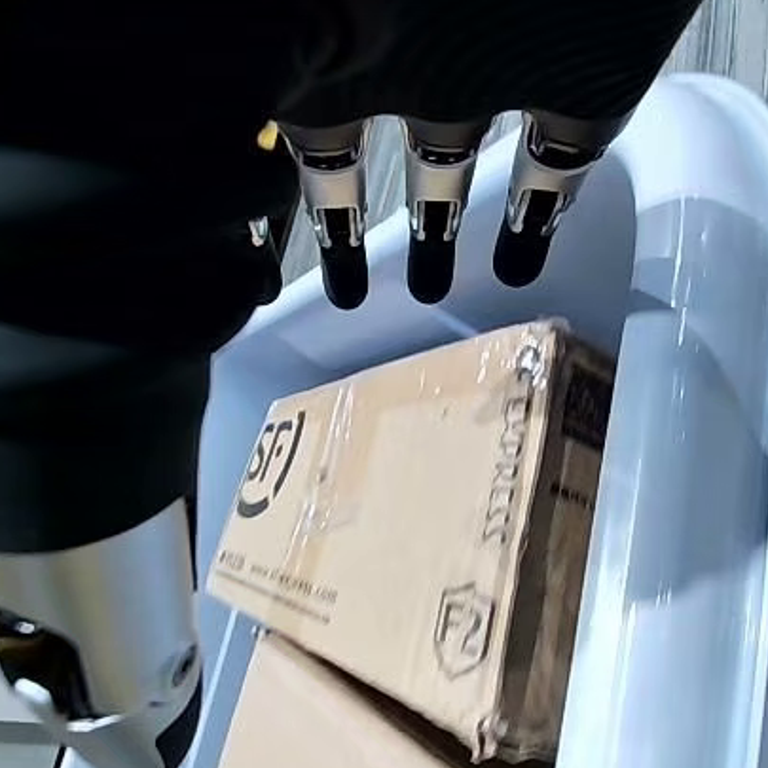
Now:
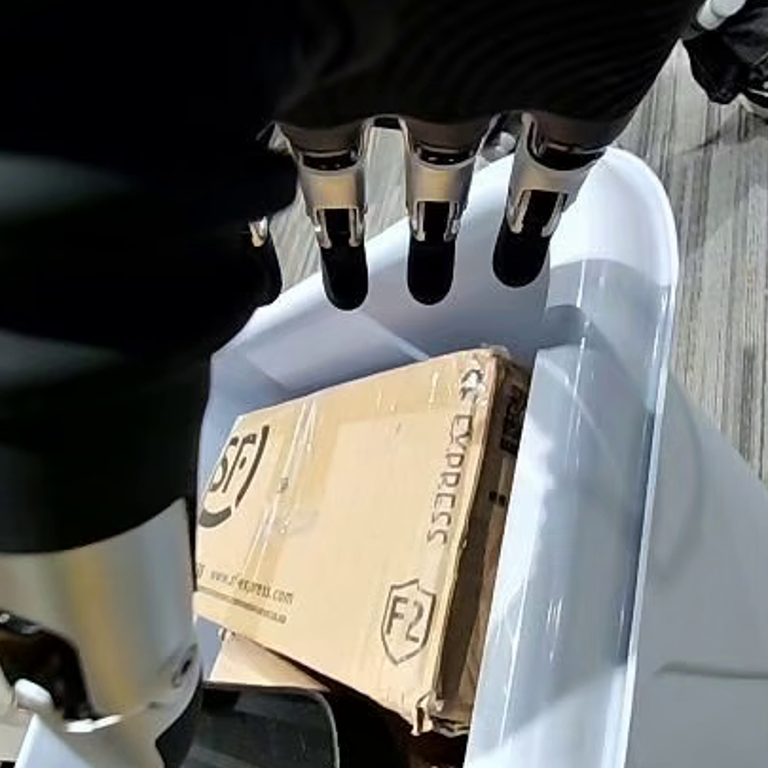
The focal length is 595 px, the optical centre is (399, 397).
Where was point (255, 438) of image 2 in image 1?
[291, 425]
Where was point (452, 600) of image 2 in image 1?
[513, 607]
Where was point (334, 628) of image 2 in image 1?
[381, 633]
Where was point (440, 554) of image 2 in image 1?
[499, 555]
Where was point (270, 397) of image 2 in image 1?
[306, 379]
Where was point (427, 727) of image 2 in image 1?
[489, 753]
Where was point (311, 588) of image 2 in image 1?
[356, 588]
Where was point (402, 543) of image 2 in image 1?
[454, 542]
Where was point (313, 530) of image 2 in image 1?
[355, 522]
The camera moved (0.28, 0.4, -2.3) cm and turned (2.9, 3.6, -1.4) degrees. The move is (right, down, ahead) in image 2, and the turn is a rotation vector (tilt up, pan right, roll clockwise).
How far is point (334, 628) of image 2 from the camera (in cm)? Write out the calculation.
Same point in image 1: (381, 633)
Lens distortion: small
Corrected for the turn = (381, 633) rotated by (-2.9, -3.6, 1.4) degrees = (336, 669)
Parallax in y = 669 - 628 = 41 px
Pixels from centre = 669 - 397 = 272 px
Depth = (focal length · move down - pixels from centre · move ahead) / parallax = (595 · 0.4 - 272 · (-2.3)) / 41 = (238 - (-625.6)) / 41 = 863.6 / 41 = 21.1 cm
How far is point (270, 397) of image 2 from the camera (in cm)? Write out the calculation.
Same point in image 1: (306, 379)
Lens distortion: small
Corrected for the turn = (306, 379) rotated by (-2.9, -3.6, 1.4) degrees = (267, 406)
Parallax in y = 406 - 397 = 9 px, too small to triangulate
Depth by eye ≈ 36.6 cm
